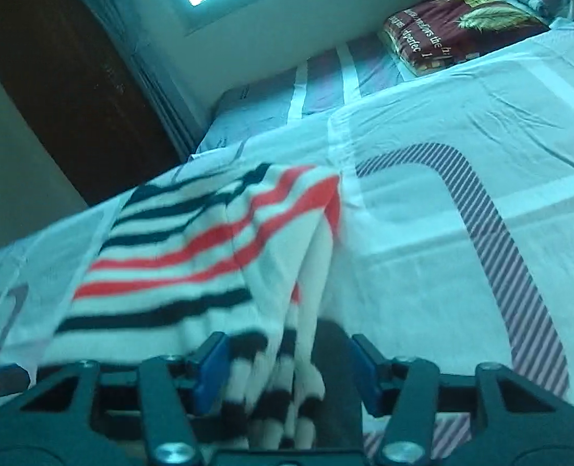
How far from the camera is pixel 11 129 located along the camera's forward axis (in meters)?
1.844

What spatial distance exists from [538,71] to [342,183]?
249mm

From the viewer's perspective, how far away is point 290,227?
0.244 meters

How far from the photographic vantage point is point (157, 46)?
66.05 inches

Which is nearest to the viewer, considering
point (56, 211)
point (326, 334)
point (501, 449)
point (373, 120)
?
point (501, 449)

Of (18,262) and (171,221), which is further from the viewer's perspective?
(18,262)

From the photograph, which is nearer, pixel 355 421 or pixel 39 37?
pixel 355 421

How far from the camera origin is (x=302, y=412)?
0.171m

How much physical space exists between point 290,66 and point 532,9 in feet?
3.702

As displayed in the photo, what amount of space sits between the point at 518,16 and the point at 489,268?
1.166 meters

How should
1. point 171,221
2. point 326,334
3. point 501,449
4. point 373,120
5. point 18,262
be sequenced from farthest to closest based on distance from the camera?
point 18,262 > point 373,120 > point 171,221 > point 326,334 > point 501,449

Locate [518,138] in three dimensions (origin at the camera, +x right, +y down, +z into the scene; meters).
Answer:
(0.185, -0.078, 0.267)

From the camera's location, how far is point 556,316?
16.1 cm

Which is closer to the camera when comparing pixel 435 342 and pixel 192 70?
pixel 435 342

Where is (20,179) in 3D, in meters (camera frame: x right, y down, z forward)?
(-1.564, -0.338, 1.885)

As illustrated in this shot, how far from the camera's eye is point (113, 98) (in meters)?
1.851

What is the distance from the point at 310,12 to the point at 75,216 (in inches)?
57.79

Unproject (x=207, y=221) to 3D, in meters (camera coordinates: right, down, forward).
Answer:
(-0.059, -0.009, 0.287)

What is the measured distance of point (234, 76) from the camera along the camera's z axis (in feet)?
5.863

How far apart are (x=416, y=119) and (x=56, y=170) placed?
7.927ft

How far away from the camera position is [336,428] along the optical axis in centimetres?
16.8

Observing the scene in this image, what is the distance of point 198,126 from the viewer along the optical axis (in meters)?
1.829

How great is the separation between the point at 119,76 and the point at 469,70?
6.128 feet
